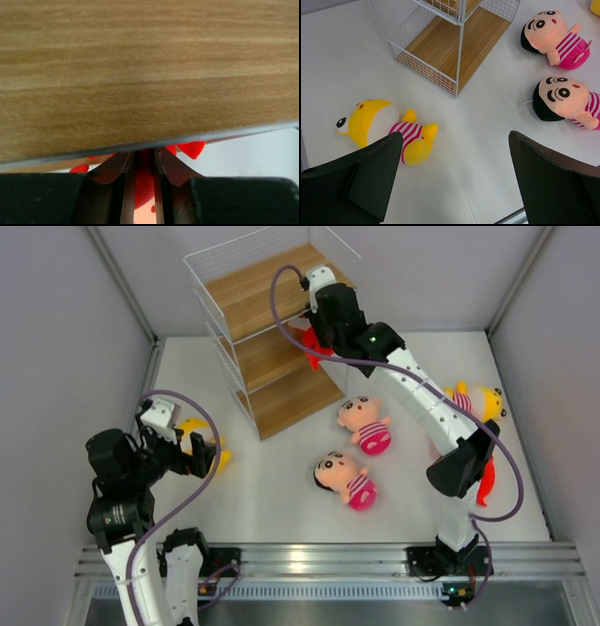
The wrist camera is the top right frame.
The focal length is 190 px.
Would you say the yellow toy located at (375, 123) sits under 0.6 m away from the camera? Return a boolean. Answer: True
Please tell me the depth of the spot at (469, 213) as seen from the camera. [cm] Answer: 37.8 cm
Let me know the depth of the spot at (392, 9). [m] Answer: 0.560 m
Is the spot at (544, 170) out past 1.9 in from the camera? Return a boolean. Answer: True
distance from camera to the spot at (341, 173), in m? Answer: 0.073 m
